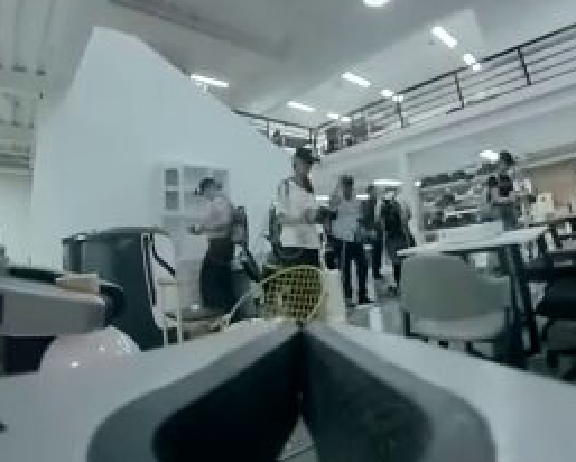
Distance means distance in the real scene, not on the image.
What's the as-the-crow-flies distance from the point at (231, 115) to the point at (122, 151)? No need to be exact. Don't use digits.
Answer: six feet
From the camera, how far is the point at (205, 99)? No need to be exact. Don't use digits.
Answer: fifteen feet
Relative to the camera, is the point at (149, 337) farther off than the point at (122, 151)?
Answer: no
